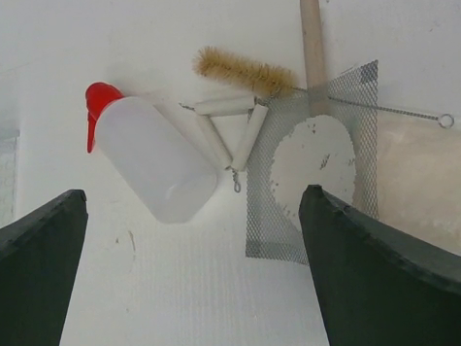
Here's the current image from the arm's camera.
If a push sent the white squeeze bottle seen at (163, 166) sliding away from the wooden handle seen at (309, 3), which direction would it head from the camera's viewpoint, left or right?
Left.
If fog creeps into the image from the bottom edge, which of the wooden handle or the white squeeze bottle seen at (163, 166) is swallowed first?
The white squeeze bottle.
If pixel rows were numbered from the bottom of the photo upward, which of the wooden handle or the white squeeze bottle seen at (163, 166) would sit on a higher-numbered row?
The wooden handle.
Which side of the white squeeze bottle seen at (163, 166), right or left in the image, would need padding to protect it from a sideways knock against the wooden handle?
Right.
